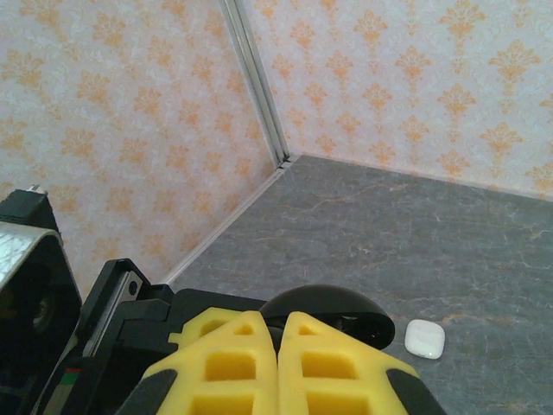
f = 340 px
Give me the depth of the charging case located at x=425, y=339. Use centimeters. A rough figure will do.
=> 42 cm
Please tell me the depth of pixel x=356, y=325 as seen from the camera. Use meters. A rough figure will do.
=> 0.11 m
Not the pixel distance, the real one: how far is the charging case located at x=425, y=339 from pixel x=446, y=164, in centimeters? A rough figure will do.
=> 35 cm
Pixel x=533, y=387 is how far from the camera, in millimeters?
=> 367 mm
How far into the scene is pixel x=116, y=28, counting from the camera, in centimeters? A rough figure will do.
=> 55 cm
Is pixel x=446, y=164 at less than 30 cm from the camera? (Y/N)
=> N
